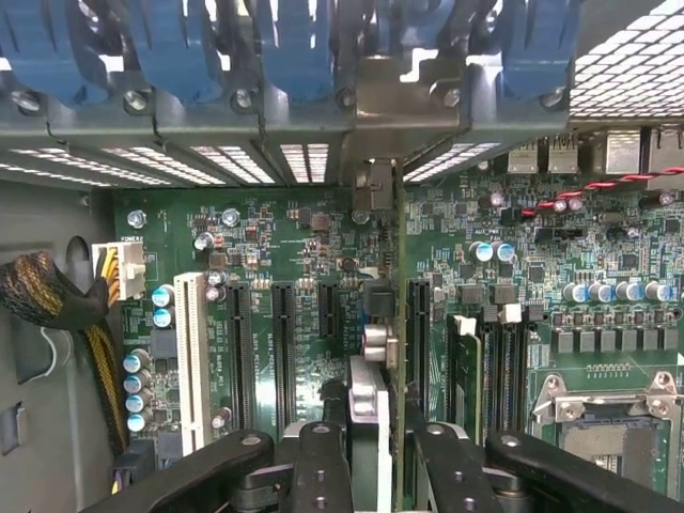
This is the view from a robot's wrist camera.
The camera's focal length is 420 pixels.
Report the depth value at the point at (251, 456). Measure in cm. Number only. Answer: 10
Report the depth value at the point at (531, 452). Measure in cm. Number only. Answer: 10
Report the depth value at the point at (113, 277). Measure in cm. Number only. Answer: 16
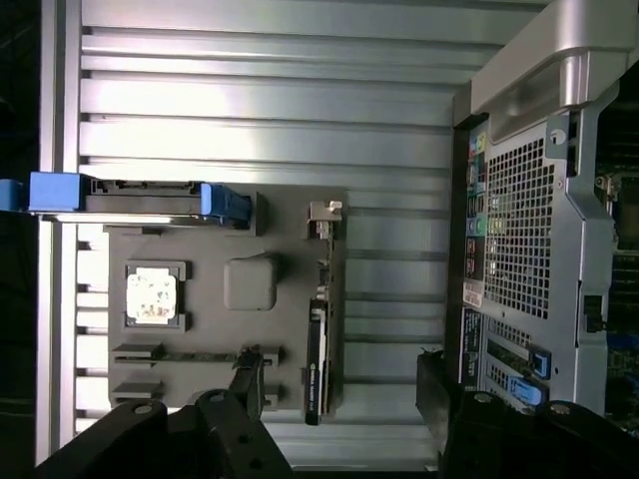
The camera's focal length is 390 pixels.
Report the depth value at the point at (292, 33). Measure in cm. Number only. Answer: 36
Report the depth value at the point at (235, 170). Measure in cm. Number only. Answer: 37
Report the depth value at the point at (563, 41). Measure in cm. Number only. Answer: 21
